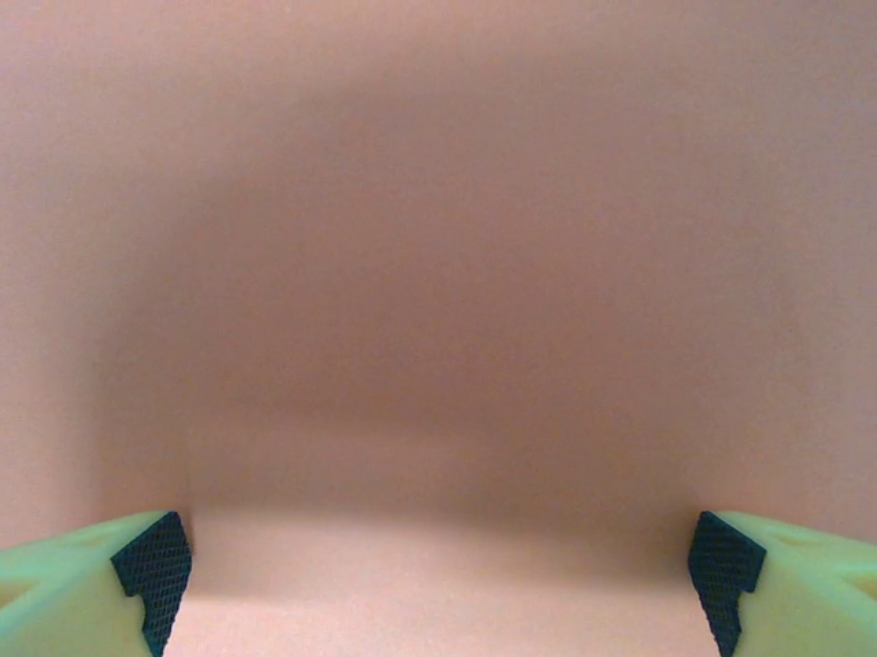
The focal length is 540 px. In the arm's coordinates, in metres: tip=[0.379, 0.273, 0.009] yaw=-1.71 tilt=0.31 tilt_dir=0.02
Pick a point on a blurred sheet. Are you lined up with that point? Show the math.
Blurred sheet: pixel (439, 274)
Where the gripper would land: (442, 533)
Error right in the image ~ 0.000 m
Error up in the image ~ 0.045 m
Image right, in the arm's axes = (cos(yaw), sin(yaw)) = (cos(-1.71), sin(-1.71)) = (-0.139, -0.990)
Image up, in the arm's axes = (-sin(yaw), cos(yaw)) = (0.990, -0.139)
Move = error right * image right + error up * image up = 0.000 * (-0.139, -0.990) + 0.045 * (0.990, -0.139) = (0.045, -0.006) m
Target = tip + move = (0.379, 0.273) + (0.045, -0.006) = (0.424, 0.267) m
Length of the move = sqrt(0.045**2 + (-0.006)**2) = 0.045 m
Lined up (within 0.02 m)? 0.045 >= 0.02, so no
